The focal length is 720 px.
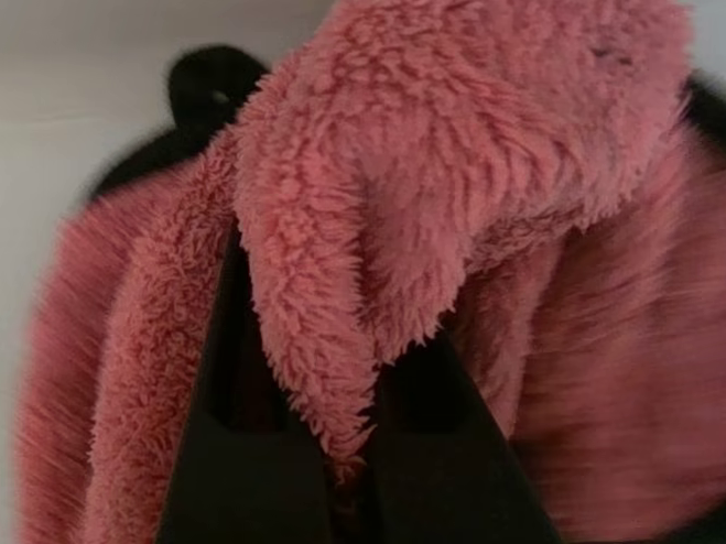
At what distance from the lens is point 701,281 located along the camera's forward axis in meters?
0.147

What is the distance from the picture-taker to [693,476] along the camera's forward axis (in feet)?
0.472

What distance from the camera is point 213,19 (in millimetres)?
155

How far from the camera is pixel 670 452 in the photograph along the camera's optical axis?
0.471 ft

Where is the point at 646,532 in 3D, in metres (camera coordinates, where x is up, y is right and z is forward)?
(-0.048, 0.051, 0.143)

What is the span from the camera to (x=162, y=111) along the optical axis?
0.160m

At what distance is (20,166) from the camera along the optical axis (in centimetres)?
15.6

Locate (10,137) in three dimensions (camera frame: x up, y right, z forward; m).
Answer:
(0.031, -0.082, 0.156)

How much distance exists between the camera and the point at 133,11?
0.494 ft

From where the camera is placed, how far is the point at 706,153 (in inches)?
5.92

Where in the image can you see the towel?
[453, 160]
